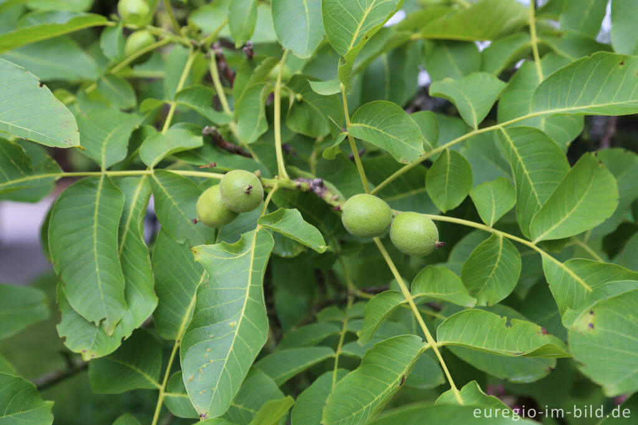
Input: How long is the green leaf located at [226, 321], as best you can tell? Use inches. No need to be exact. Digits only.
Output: 5
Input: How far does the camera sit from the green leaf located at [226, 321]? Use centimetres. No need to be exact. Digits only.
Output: 45
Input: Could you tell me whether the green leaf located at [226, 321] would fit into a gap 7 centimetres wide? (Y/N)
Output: Y.
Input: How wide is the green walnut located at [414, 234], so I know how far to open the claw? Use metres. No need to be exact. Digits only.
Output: 0.03
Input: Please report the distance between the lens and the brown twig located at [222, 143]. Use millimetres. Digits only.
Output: 590
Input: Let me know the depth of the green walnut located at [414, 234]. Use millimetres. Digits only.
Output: 497
